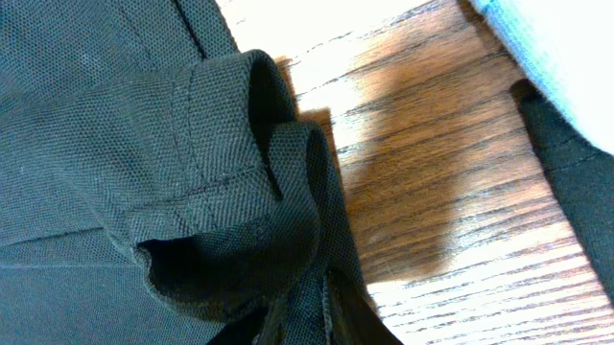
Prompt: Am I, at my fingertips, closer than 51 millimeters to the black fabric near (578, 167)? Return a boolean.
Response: False

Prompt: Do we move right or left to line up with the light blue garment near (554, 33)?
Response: The answer is right.

